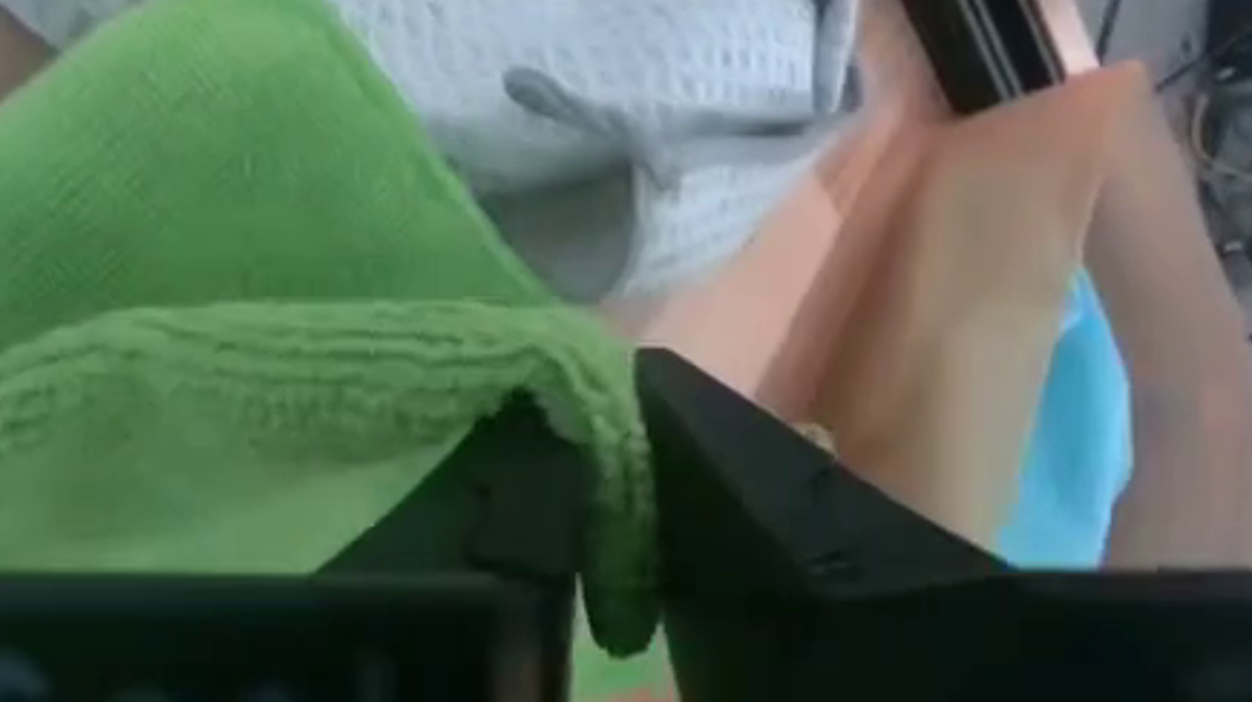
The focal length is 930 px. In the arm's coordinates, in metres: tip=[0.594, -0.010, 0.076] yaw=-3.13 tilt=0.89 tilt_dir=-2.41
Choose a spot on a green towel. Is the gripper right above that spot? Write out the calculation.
Green towel: at (139, 343)
Going straight down, the gripper lands at: (262, 378)
Error right in the picture: about -0.046 m
Error up in the picture: about 0.003 m
Picture right, in the arm's axes = (cos(yaw), sin(yaw)) = (cos(-3.13), sin(-3.13)) = (-1.000, -0.012)
Picture up, in the arm's axes = (-sin(yaw), cos(yaw)) = (0.012, -1.000)
Move = error right * picture right + error up * picture up = -0.046 * (-1.000, -0.012) + 0.003 * (0.012, -1.000) = (0.046, -0.002) m
Goal = tip + move = (0.594, -0.010) + (0.046, -0.002) = (0.640, -0.012) m
Length of the move = sqrt(0.046^2 + (-0.002)^2) = 0.046 m
Lined up (within 0.02 m)? 0.046 >= 0.02, so no
